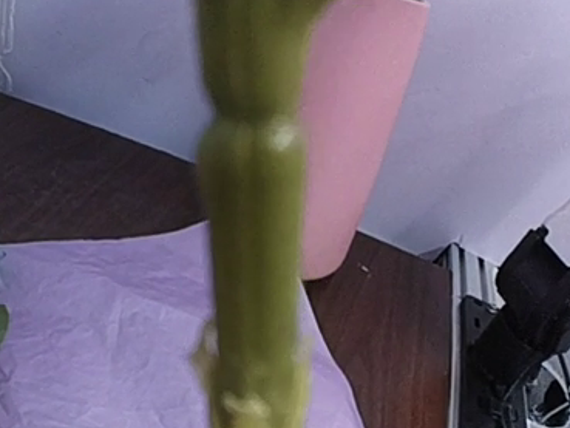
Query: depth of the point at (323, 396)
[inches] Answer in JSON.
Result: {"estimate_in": 14.4}
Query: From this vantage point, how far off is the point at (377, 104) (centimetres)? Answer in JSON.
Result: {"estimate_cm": 40.1}
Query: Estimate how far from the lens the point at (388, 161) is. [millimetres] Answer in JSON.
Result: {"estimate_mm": 620}
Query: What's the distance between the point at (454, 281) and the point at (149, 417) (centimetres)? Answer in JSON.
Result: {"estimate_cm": 39.3}
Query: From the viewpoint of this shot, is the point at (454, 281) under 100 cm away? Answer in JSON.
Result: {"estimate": true}
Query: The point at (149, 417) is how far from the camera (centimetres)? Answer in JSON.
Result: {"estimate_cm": 32.0}
